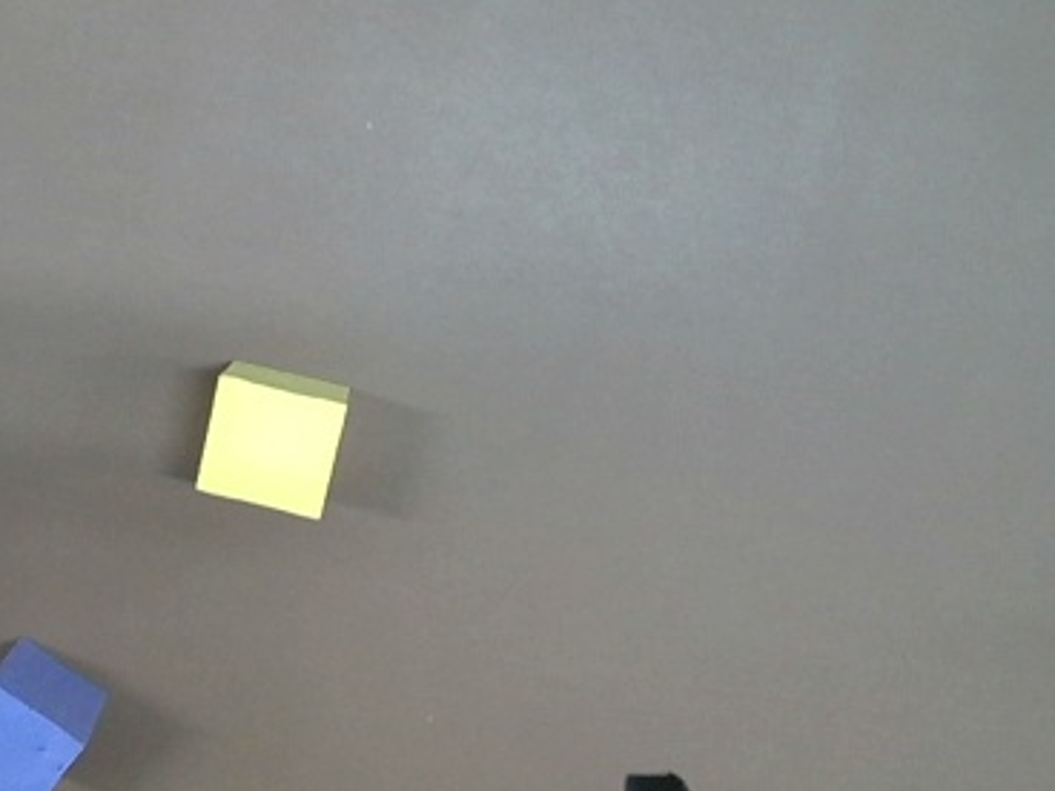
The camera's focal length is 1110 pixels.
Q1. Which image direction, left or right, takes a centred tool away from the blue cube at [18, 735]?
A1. right

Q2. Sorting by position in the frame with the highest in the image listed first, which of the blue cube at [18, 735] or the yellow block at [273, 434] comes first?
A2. the yellow block

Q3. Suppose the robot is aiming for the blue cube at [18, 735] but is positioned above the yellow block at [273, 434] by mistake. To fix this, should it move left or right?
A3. left

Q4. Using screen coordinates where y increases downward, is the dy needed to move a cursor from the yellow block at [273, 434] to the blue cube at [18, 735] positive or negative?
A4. positive

